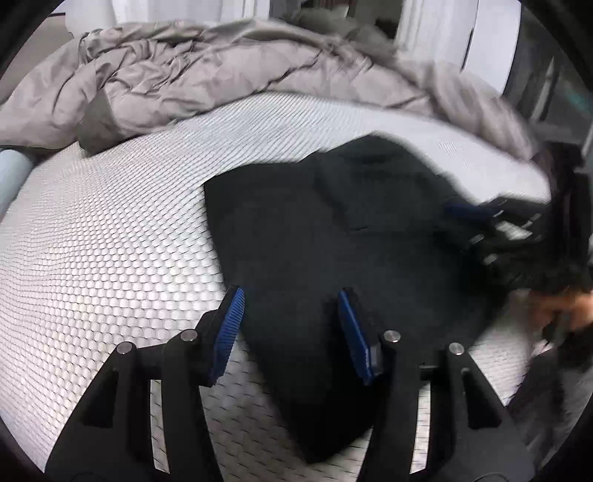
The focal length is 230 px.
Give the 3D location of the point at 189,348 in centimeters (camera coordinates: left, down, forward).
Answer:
(3.6, 3.8, 6.8)

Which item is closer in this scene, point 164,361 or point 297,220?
point 164,361

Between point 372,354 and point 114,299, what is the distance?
22.1cm

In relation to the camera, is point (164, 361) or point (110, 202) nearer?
point (164, 361)

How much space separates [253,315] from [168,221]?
0.17 m

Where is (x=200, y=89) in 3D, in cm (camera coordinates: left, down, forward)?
(21.8, -36.6, 43.2)

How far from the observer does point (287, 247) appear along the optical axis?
158mm

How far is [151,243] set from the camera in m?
0.21

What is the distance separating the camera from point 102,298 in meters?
0.16

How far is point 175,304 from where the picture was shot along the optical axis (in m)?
0.17

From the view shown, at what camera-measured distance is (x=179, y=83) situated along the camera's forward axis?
0.43 metres

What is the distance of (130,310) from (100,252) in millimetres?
93

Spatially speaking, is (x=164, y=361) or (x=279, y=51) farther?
(x=279, y=51)

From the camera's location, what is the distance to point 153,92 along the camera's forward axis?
397 mm

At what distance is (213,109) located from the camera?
0.45m

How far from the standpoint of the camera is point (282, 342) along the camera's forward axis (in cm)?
12.4

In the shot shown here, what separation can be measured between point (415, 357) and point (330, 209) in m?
0.13
